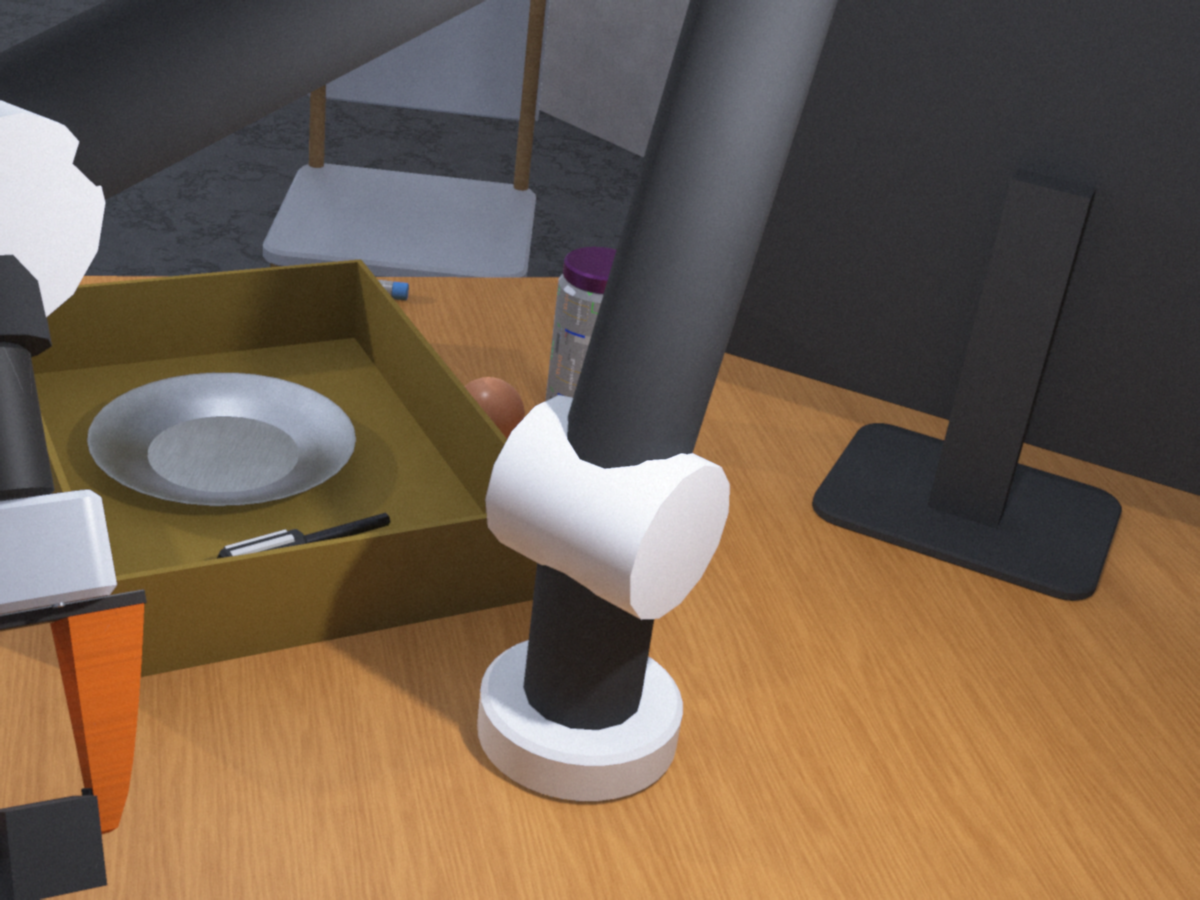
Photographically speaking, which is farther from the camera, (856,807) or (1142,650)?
(1142,650)

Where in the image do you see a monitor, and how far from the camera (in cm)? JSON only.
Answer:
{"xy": [994, 269], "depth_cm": 114.5}

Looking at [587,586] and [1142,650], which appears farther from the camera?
[1142,650]

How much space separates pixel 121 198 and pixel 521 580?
3.094 metres

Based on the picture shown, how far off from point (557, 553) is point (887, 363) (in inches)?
17.97

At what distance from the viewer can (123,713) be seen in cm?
65.3

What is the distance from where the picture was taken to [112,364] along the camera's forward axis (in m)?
1.309

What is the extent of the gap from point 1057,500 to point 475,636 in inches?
19.83

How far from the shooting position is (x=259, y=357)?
1349mm

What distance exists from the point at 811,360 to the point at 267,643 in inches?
19.31

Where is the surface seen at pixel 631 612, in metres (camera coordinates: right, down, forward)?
(0.017, 0.088, 0.874)

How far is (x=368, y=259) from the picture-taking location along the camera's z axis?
8.701ft

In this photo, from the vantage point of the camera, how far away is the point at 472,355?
1402 millimetres

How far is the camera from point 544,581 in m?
0.906

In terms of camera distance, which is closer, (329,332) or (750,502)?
(750,502)

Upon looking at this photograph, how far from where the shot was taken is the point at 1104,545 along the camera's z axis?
1229mm

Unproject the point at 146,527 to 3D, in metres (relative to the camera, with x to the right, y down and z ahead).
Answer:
(-0.315, 0.054, 1.119)

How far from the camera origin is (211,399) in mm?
1259
